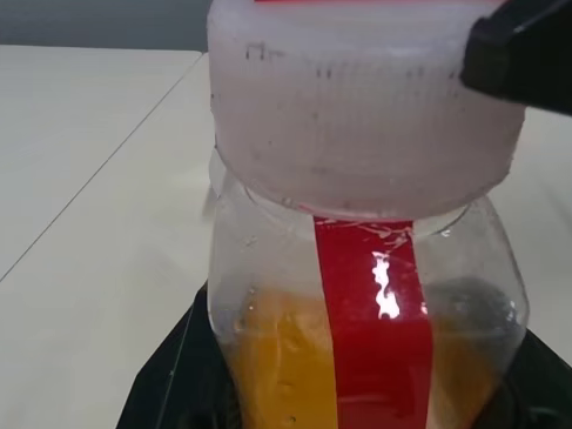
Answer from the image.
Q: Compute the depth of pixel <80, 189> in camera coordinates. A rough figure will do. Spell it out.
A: three hundred twenty-five millimetres
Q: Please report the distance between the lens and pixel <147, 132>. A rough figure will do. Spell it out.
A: three hundred ninety-eight millimetres
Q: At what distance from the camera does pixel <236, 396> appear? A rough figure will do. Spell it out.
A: sixty-two millimetres
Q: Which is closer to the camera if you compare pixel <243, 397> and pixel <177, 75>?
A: pixel <243, 397>
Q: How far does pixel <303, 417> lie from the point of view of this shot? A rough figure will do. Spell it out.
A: fifty-nine millimetres
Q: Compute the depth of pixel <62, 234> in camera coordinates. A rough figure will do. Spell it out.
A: two hundred eighty-three millimetres
